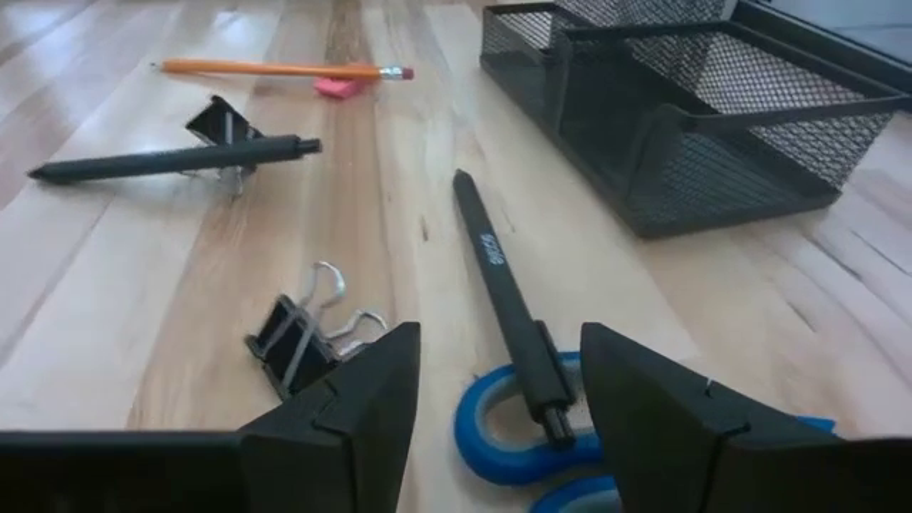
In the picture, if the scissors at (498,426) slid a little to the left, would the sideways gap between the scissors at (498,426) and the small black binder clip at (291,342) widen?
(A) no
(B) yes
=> A
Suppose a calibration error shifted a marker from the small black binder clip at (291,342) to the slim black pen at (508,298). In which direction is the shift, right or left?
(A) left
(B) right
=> B
